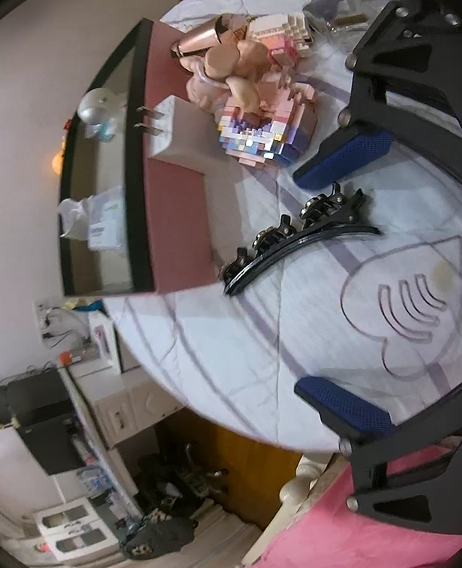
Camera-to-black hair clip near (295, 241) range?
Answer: 10.6 cm
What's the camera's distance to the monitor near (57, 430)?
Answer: 89.8 cm
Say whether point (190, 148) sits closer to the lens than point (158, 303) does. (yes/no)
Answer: Yes
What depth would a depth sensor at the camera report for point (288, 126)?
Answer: 8.6 cm
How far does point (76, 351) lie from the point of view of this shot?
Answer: 107.9 cm
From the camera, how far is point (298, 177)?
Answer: 9.5 cm
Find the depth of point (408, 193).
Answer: 7.2 cm
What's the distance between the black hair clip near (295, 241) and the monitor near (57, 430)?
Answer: 161.7 cm
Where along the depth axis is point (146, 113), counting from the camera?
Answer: 9.9 cm
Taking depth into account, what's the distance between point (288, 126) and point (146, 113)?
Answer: 7.9 cm
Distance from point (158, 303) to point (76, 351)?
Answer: 125.8 cm
